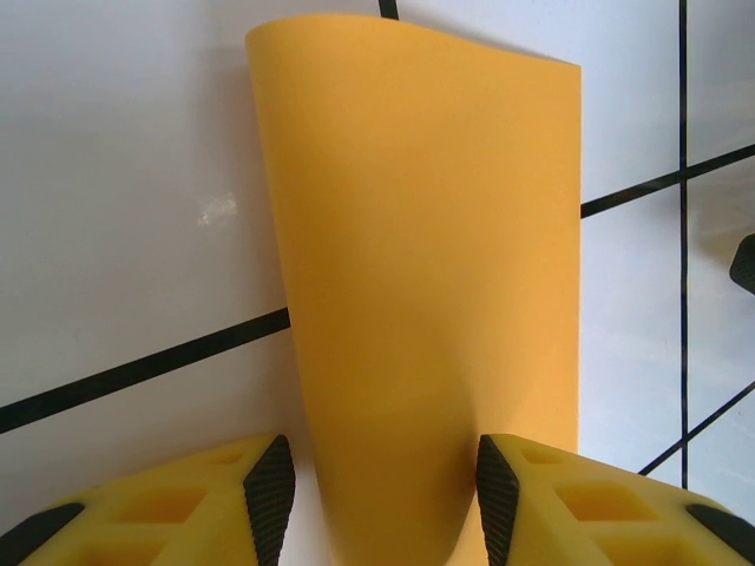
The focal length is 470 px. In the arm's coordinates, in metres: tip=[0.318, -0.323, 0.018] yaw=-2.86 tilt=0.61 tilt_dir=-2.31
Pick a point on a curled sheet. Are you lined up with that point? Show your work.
Curled sheet: at (420, 146)
Spot straight below the gripper: (382, 455)
Offset right in the picture ≈ 0.002 m
Offset up in the picture ≈ 0.059 m
Picture right, in the arm's axes = (cos(yaw), sin(yaw)) = (cos(-2.86), sin(-2.86)) = (-0.961, -0.278)
Picture up, in the arm's axes = (-sin(yaw), cos(yaw)) = (0.278, -0.961)
Move = offset right × picture right + offset up × picture up = 0.002 × (-0.961, -0.278) + 0.059 × (0.278, -0.961) = (0.014, -0.057) m
New position = tip + move = (0.318, -0.323) + (0.014, -0.057) = (0.332, -0.380) m
Distance to move = √(0.014² + (-0.057)²) = 0.059 m
Lined up (within 0.02 m)? 0.059 ≥ 0.02, so no
